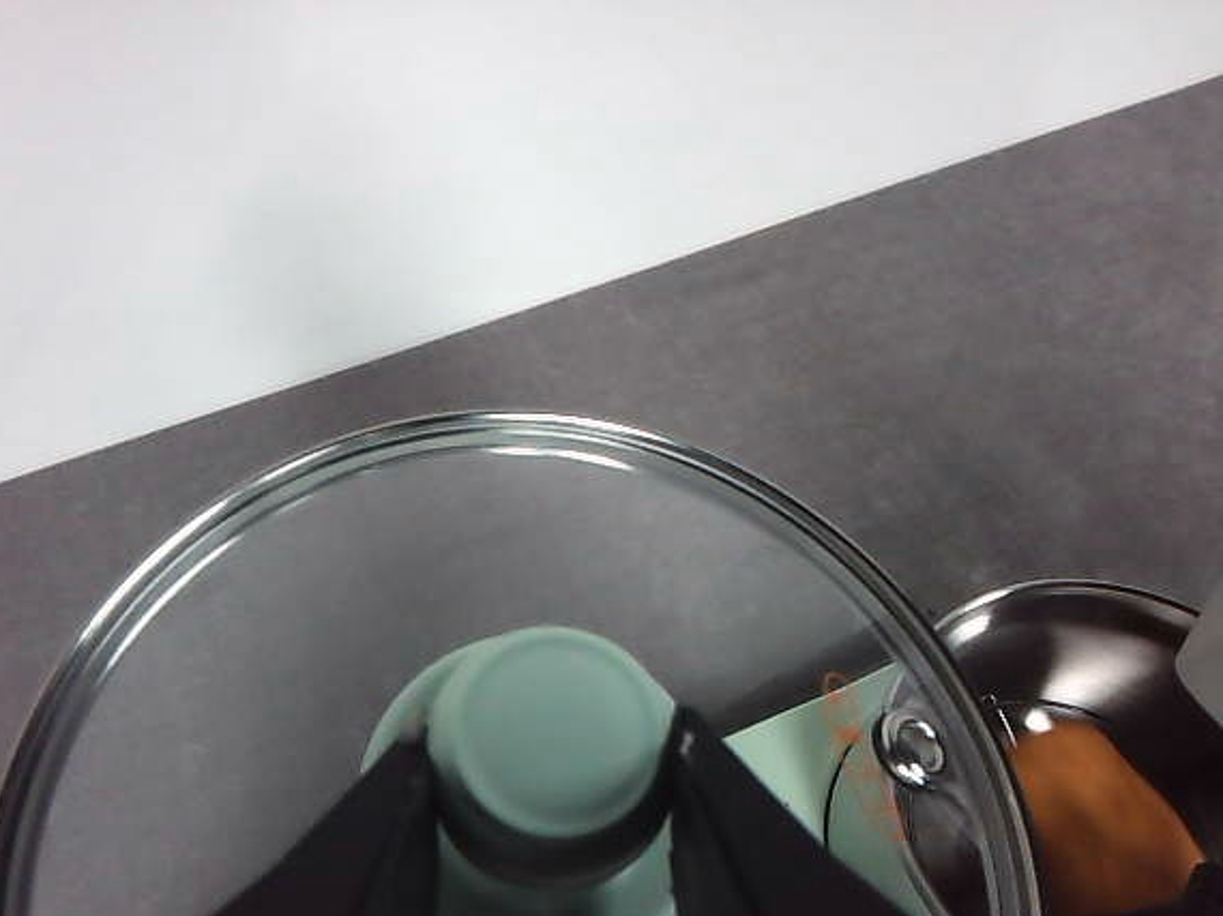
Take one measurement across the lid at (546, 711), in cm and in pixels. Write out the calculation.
Physical size ≈ 15.5 cm
Edge pixels: (33, 719), (973, 705)
Size in pixels = √((973 - 33)² + (719 - 705)²) = 940 px
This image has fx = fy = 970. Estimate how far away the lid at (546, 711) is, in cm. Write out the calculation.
Depth = focal length · physical size / size in pixels = 970 · 15.5 / 940 = 16.0 cm
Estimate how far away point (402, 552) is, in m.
0.183
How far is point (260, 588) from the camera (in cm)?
17.5
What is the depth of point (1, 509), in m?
0.554
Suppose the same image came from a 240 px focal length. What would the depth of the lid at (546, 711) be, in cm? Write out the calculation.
Depth = focal length · physical size / size in pixels = 240 · 15.5 / 940 = 4.0 cm
